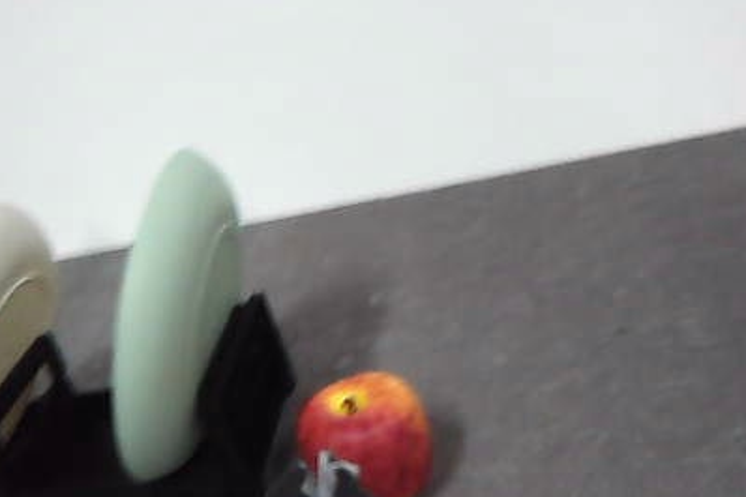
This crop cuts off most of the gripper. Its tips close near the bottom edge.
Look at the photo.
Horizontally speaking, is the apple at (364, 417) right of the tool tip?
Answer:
yes
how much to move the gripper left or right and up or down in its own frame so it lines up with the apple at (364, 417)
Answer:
2.0cm right; 13.1cm down
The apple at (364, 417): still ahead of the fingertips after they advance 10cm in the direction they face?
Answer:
yes
